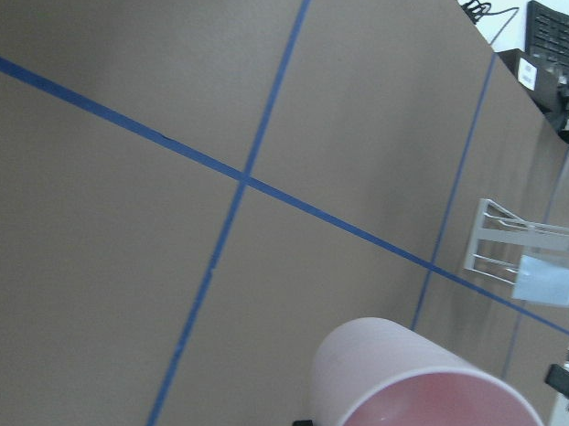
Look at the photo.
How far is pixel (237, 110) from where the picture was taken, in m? 0.479 m
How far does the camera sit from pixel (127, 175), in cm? 41.6 cm
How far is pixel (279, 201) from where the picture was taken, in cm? 52.2 cm
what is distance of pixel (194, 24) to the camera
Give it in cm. 44.3 cm
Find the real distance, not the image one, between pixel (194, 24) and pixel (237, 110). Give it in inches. 3.8 in
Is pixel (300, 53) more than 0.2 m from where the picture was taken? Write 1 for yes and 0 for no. 1
